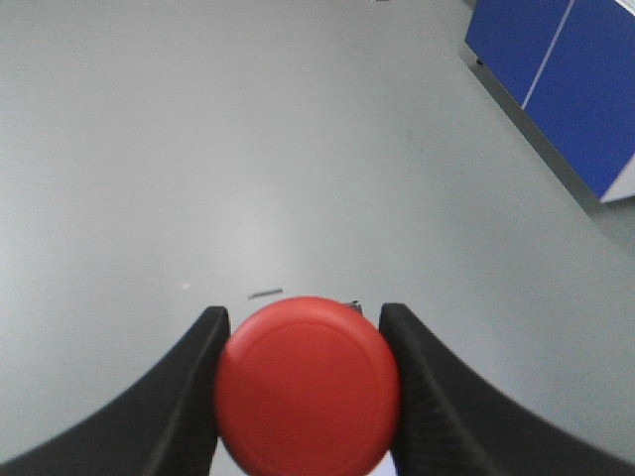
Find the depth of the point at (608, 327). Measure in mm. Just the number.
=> 1188
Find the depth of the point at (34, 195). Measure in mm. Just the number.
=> 1345
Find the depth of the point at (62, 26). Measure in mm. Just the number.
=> 1836
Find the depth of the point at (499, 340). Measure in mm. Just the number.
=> 1144
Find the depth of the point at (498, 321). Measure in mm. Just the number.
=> 1178
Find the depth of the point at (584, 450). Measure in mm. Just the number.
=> 67
